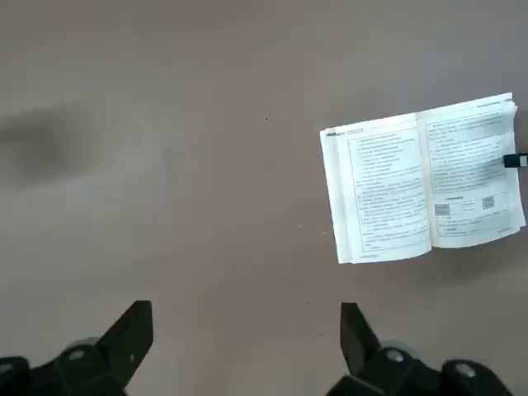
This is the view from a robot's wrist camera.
width of the printed page near (373, 157) in scene	16 cm
